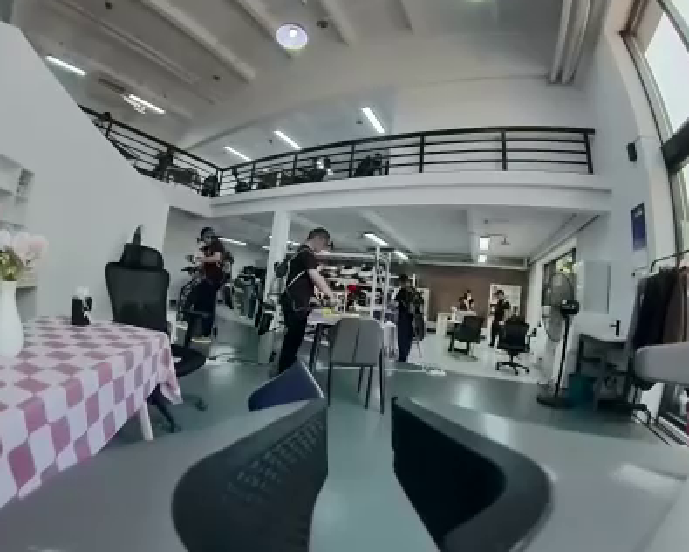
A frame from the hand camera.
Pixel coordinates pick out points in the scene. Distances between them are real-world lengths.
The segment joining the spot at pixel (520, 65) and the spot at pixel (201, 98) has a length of 23.3 ft.
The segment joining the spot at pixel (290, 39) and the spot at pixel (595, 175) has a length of 16.4 ft.
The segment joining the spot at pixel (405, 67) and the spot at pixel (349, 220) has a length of 10.4 ft.
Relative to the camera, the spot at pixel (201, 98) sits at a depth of 18.2 ft.
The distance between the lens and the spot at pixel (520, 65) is 10.5 ft.
